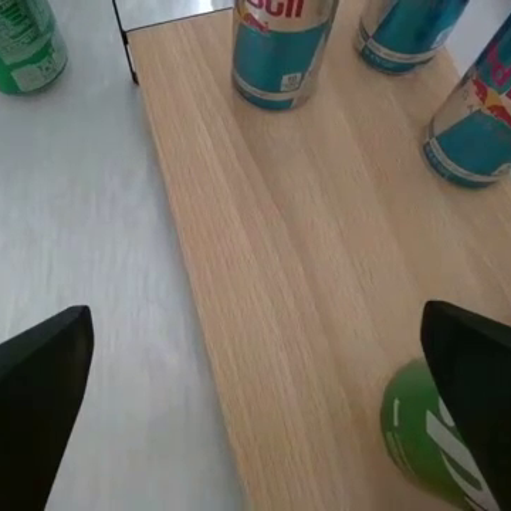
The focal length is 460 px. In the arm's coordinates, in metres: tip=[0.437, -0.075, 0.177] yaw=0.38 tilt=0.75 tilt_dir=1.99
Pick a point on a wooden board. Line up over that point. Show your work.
Wooden board: pixel (328, 286)
Going straight down, the gripper lands at: (245, 393)
Offset right in the picture ≈ 0.046 m
Offset up in the picture ≈ 0.055 m
Picture right, in the arm's axes = (cos(yaw), sin(yaw)) = (cos(0.38), sin(0.38)) = (0.929, 0.371)
Picture up, in the arm's axes = (-sin(yaw), cos(yaw)) = (-0.371, 0.929)
Move = offset right × picture right + offset up × picture up = 0.046 × (0.929, 0.371) + 0.055 × (-0.371, 0.929) = (0.022, 0.068) m
Target = tip + move = (0.437, -0.075) + (0.022, 0.068) = (0.459, -0.007) m
Length of the move = √(0.022² + 0.068²) = 0.071 m
Lined up already (within 0.02 m)? 0.071 ≥ 0.02, so no
